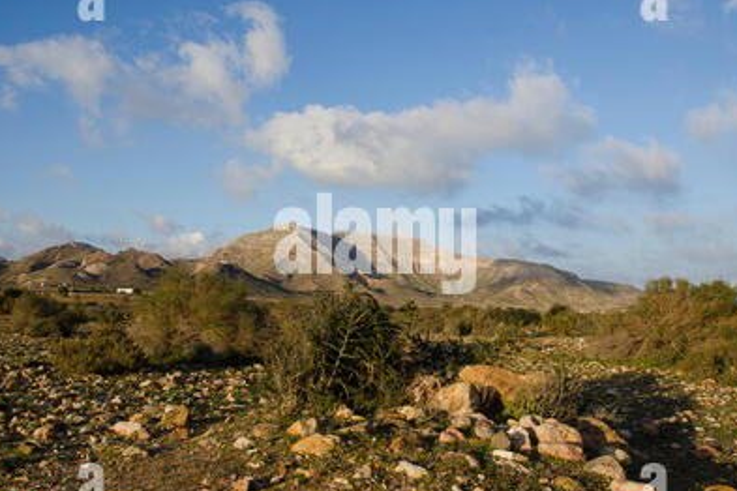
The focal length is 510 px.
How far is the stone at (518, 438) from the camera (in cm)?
514.8
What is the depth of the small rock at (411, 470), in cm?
422.3
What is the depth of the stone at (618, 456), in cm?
534.6
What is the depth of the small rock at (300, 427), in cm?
533.6
